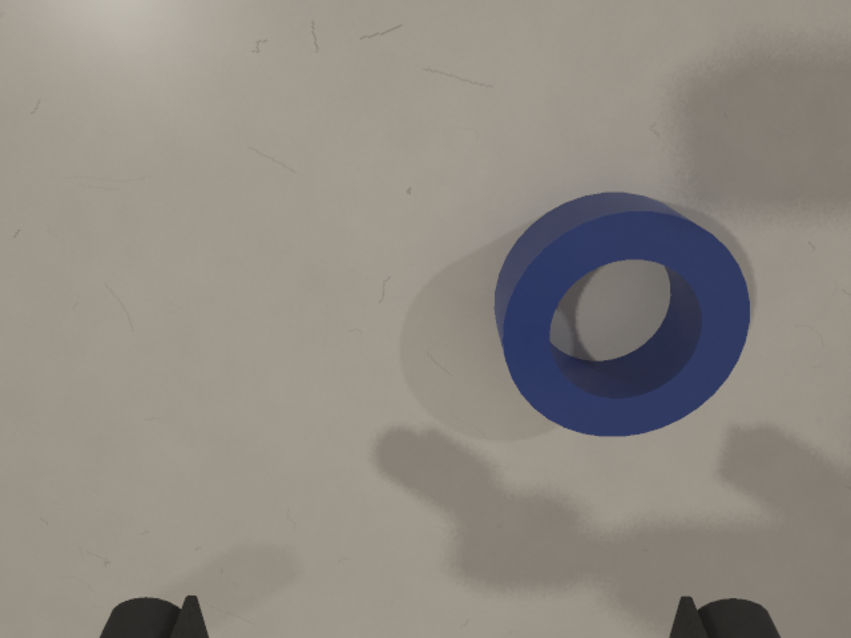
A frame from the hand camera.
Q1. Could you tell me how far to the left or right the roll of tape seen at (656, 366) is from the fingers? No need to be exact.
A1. 5 cm to the right

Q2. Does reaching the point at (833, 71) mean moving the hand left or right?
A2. right

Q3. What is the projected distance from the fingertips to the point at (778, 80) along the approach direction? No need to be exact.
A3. 8 cm

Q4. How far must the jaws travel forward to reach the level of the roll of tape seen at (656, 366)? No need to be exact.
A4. 6 cm

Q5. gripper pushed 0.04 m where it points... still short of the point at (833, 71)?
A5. yes

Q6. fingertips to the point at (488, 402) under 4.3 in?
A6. yes

